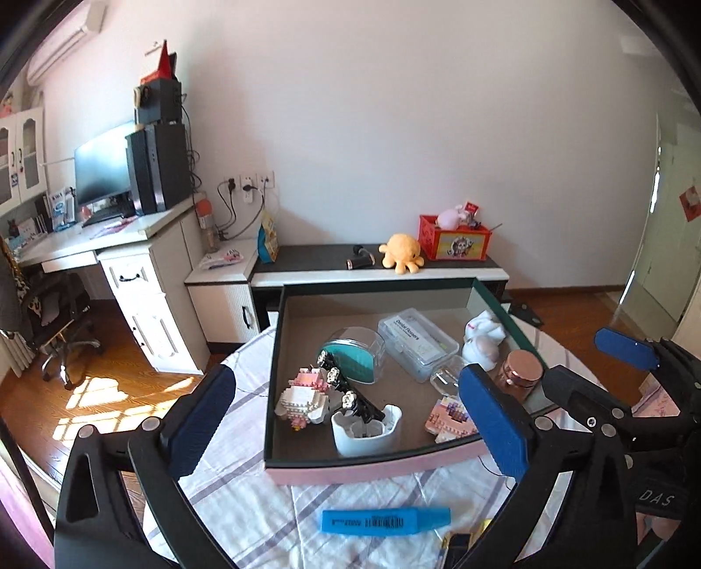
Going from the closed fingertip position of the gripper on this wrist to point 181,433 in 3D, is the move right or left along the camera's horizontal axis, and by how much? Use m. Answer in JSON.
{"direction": "left", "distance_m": 0.049}

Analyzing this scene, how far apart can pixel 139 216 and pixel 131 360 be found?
81.9 cm

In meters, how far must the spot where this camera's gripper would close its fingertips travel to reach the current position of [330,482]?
0.137

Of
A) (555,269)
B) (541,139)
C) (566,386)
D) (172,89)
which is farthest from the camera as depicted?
(555,269)

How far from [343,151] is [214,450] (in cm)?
125.3

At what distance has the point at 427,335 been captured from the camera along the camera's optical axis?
299mm

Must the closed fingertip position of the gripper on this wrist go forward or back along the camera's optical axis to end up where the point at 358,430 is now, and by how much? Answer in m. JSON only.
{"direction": "forward", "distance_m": 0.062}

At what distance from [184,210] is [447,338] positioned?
1153 millimetres

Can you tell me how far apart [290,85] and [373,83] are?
1.270 ft

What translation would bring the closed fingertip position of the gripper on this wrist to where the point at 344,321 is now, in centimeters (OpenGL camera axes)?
(0.0, -1.1, -23.9)

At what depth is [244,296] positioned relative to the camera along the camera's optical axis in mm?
1061

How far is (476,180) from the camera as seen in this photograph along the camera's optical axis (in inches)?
49.78

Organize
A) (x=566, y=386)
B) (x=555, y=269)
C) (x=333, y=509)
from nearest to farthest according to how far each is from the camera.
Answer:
(x=566, y=386) → (x=333, y=509) → (x=555, y=269)

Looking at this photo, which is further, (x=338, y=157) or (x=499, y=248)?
(x=499, y=248)

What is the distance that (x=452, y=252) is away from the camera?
1.233 metres

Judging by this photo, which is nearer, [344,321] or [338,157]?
[344,321]

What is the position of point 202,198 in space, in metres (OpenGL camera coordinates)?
(-0.695, 0.442, -1.137)

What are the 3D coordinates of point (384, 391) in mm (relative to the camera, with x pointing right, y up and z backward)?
(43, -110, -272)

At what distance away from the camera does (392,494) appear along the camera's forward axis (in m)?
0.178

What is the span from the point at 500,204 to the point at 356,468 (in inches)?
63.20

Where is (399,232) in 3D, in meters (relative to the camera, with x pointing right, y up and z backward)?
(0.291, 0.297, -1.396)

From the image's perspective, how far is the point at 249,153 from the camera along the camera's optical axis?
1.114 m

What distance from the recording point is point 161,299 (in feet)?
2.842

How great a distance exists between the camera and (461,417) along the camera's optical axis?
21.6cm

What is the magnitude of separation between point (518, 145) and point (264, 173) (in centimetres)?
140.9

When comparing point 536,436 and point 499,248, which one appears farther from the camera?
point 499,248

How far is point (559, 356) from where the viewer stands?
296 millimetres
